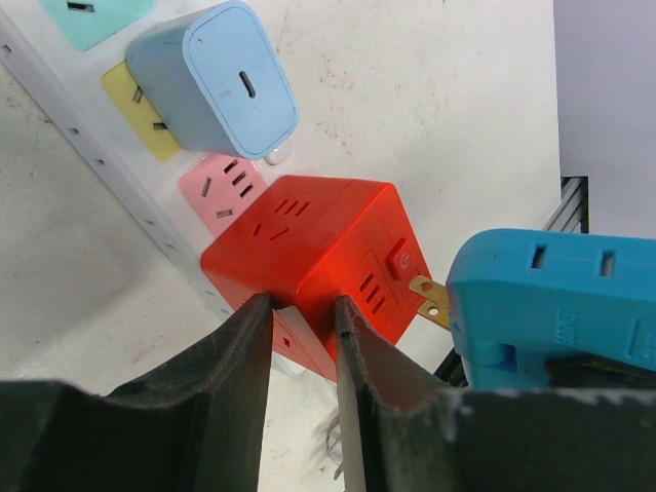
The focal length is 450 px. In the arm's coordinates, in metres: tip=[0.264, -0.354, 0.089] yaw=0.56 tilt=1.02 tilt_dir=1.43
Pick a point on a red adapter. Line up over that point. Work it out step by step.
Red adapter: pixel (317, 246)
Where the gripper would land: (301, 302)
Gap right in the image ≈ 0.005 m
Gap up in the image ≈ 0.019 m
Image right, in the arm's axes = (cos(yaw), sin(yaw)) = (cos(0.56), sin(0.56)) = (0.847, 0.531)
Image up, in the arm's axes = (-sin(yaw), cos(yaw)) = (-0.531, 0.847)
Move = gap right × image right + gap up × image up = 0.005 × (0.847, 0.531) + 0.019 × (-0.531, 0.847) = (-0.006, 0.019) m
New position = tip + move = (0.264, -0.354) + (-0.006, 0.019) = (0.258, -0.335) m
Length of the move = √((-0.006)² + 0.019²) = 0.01992 m
Lined up before the move (within 0.02 m)? 0.01992 < 0.02, so yes
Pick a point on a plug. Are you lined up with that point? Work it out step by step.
Plug: pixel (560, 295)
Where the gripper would land: (301, 302)
Gap right in the image ≈ -0.001 m
Gap up in the image ≈ 0.019 m
Image right, in the arm's axes = (cos(yaw), sin(yaw)) = (cos(0.56), sin(0.56)) = (0.847, 0.531)
Image up, in the arm's axes = (-sin(yaw), cos(yaw)) = (-0.531, 0.847)
Move = gap right × image right + gap up × image up = -0.001 × (0.847, 0.531) + 0.019 × (-0.531, 0.847) = (-0.011, 0.016) m
New position = tip + move = (0.264, -0.354) + (-0.011, 0.016) = (0.253, -0.338) m
Length of the move = √((-0.011)² + 0.016²) = 0.019 m
Lined up (within 0.02 m)? 0.019 < 0.02, so yes
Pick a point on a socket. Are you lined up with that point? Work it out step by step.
Socket: pixel (124, 91)
Where the gripper would land: (301, 302)
Gap right in the image ≈ -0.034 m
Gap up in the image ≈ 0.070 m
Image right, in the arm's axes = (cos(yaw), sin(yaw)) = (cos(0.56), sin(0.56)) = (0.847, 0.531)
Image up, in the arm's axes = (-sin(yaw), cos(yaw)) = (-0.531, 0.847)
Move = gap right × image right + gap up × image up = -0.034 × (0.847, 0.531) + 0.070 × (-0.531, 0.847) = (-0.066, 0.041) m
New position = tip + move = (0.264, -0.354) + (-0.066, 0.041) = (0.198, -0.313) m
Length of the move = √((-0.066)² + 0.041²) = 0.078 m
Lined up (within 0.02 m)? 0.078 ≥ 0.02, so no
